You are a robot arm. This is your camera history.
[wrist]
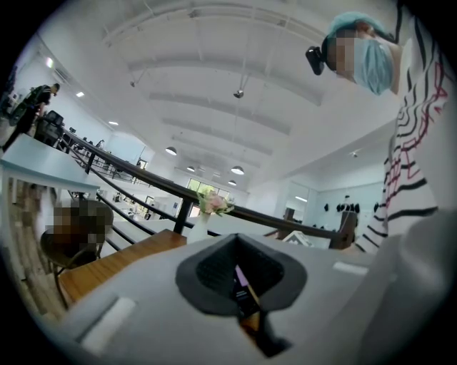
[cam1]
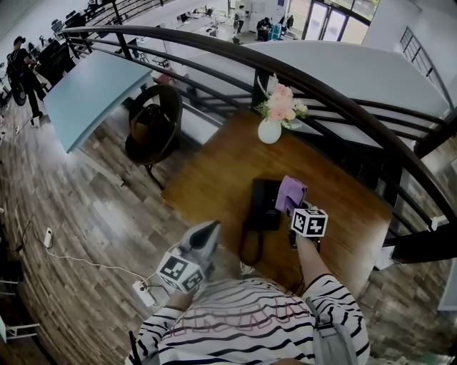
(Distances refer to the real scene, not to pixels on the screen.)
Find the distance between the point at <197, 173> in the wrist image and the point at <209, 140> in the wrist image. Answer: I'd say 7.5 ft.
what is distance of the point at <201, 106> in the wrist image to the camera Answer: 10.9 ft, roughly.
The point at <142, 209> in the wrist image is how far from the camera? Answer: I'd say 13.4 ft.
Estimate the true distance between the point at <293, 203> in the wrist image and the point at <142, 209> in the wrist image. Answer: About 21.6 ft apart.
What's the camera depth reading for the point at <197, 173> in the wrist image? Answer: About 20.7 ft.
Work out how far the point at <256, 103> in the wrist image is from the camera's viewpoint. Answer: Approximately 9.0 ft.
